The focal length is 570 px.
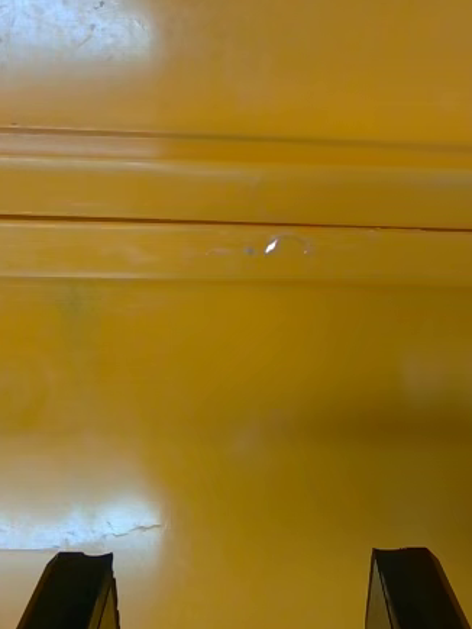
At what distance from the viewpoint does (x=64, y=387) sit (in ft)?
0.74

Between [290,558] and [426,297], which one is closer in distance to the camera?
[426,297]

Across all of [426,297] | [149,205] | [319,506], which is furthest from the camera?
[319,506]

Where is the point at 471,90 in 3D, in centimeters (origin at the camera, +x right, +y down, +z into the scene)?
(8.2, -7.8, 19.5)

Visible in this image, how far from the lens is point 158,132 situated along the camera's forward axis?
19.8 centimetres

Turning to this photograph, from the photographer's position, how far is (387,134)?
199mm

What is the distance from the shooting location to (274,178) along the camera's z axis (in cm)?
14.1

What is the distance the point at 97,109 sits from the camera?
196 mm

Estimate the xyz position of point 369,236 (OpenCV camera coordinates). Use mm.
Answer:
(35, -20, 145)

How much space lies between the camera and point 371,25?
7.40 inches

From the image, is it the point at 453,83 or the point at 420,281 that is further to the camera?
the point at 453,83

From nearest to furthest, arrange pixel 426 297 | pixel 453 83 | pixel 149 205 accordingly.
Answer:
pixel 149 205, pixel 453 83, pixel 426 297

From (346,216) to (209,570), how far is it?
18.1cm

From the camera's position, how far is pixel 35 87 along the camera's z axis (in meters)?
0.19

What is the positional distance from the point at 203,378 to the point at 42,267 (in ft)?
0.31

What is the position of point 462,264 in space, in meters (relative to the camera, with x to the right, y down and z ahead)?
(0.060, -0.013, 0.148)

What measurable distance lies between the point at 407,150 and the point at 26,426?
18.2 cm

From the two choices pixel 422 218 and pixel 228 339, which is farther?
pixel 228 339

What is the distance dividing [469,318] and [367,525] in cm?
10.1

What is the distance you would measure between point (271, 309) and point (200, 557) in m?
0.12

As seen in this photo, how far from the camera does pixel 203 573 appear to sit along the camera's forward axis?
255mm

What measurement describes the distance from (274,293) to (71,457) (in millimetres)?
108

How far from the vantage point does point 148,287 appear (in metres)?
0.21
